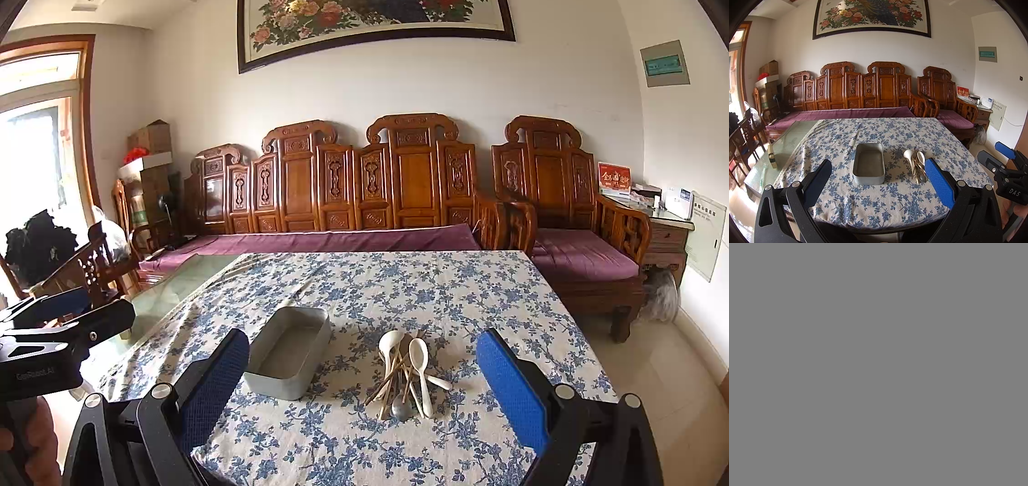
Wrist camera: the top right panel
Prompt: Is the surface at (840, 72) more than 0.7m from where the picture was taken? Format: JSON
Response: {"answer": true}

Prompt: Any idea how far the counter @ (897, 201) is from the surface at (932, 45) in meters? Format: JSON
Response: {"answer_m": 2.0}

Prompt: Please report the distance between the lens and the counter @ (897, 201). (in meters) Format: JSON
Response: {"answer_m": 0.3}

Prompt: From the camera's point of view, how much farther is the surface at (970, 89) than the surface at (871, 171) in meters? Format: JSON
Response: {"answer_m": 1.1}

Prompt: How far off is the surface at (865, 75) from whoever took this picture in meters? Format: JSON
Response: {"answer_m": 1.5}

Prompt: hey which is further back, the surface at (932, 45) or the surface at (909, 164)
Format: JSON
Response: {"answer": "surface at (932, 45)"}

